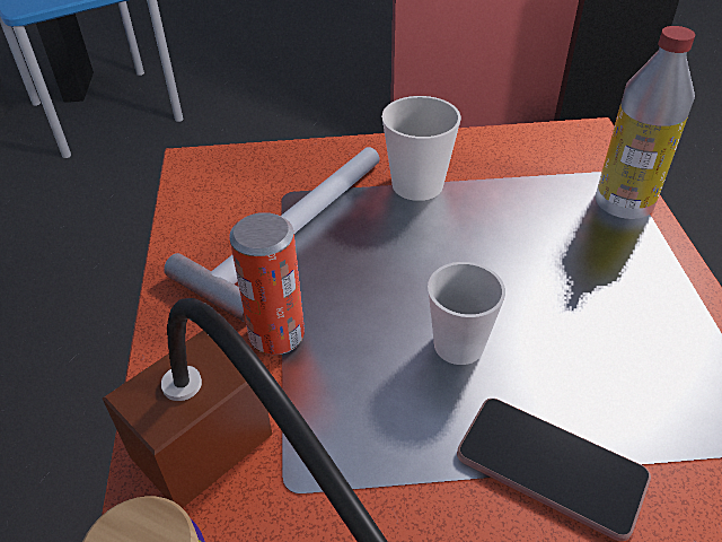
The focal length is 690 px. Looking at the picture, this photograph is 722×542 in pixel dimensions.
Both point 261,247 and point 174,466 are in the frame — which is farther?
point 261,247

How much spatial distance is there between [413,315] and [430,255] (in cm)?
8.8

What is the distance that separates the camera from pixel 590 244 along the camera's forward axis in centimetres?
74.8

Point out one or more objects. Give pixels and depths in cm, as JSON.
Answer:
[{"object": "bottle", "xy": [648, 129], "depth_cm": 69.9}, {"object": "can", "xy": [269, 281], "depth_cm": 57.3}, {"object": "cup", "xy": [464, 297], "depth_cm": 64.1}]

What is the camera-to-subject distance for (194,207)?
80.5 centimetres

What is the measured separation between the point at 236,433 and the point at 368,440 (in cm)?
11.2

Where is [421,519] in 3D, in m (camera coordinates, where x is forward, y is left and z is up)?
(0.530, -0.046, -0.191)

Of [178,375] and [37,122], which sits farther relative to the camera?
[37,122]

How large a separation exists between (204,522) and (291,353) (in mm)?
172

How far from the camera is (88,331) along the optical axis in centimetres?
166.9

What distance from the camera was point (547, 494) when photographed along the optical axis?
53.3cm

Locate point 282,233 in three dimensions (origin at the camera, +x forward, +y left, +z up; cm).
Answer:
(56.5, 6.4, 3.1)

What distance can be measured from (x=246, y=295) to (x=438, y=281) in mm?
170

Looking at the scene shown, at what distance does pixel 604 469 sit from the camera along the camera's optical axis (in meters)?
0.548

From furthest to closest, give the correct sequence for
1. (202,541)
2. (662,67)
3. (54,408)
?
(54,408)
(662,67)
(202,541)

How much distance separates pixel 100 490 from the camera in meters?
1.371

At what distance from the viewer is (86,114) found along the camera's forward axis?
237.3cm

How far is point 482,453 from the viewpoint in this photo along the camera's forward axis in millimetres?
559
